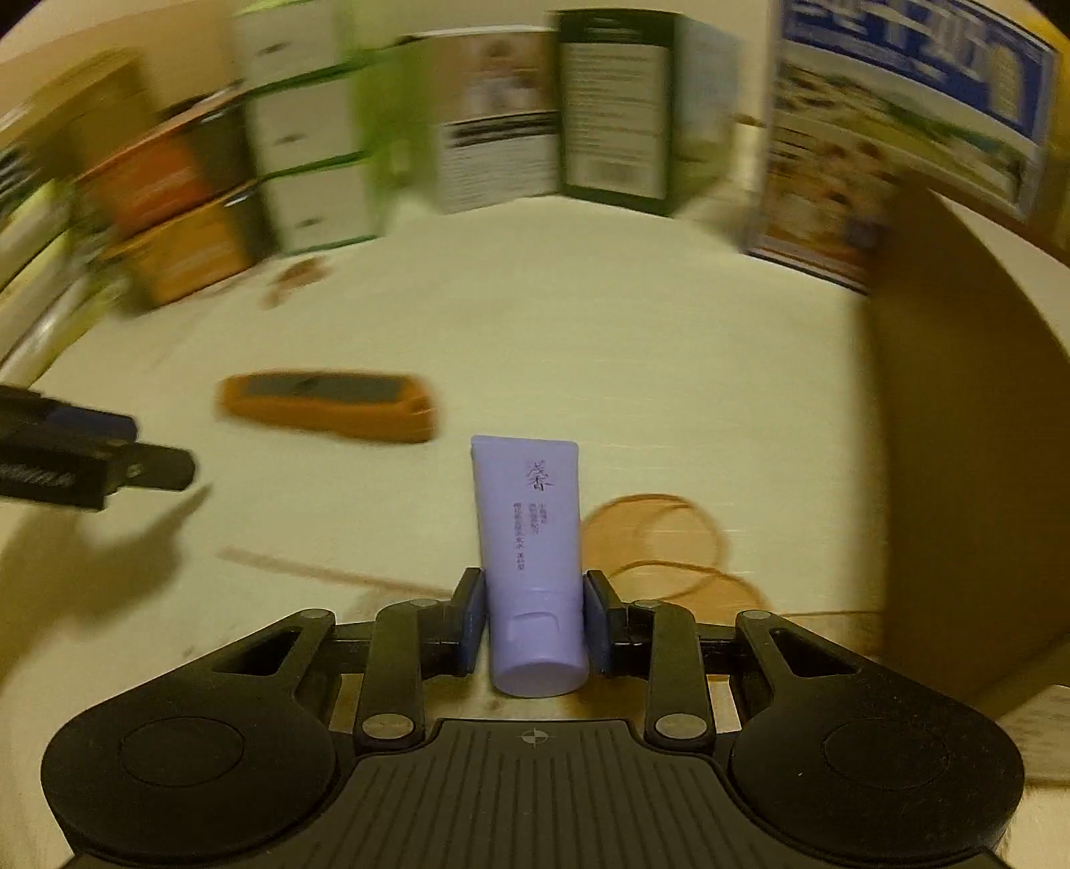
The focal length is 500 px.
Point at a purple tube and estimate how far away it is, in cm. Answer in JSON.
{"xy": [525, 480], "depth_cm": 16.1}
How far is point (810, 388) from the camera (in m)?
0.241
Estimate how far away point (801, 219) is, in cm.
31.5
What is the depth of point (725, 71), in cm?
39.6
